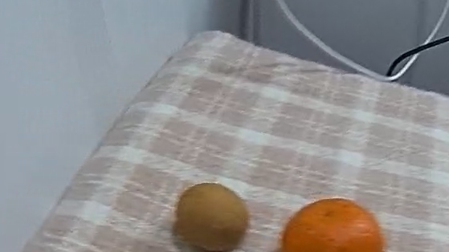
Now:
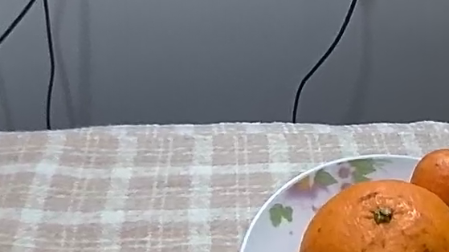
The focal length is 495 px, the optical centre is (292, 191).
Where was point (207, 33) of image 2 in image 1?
out of view
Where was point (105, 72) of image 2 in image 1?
out of view
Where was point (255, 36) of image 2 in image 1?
out of view
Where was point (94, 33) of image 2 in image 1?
out of view
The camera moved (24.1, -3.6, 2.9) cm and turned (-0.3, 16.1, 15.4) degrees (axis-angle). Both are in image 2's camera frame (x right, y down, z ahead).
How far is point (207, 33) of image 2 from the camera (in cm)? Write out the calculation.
In image 1: out of view, so can't triangulate
Depth by eye ≈ 43.8 cm
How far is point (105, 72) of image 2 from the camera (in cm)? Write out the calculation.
In image 1: out of view, so can't triangulate
Depth by eye ≈ 44.4 cm
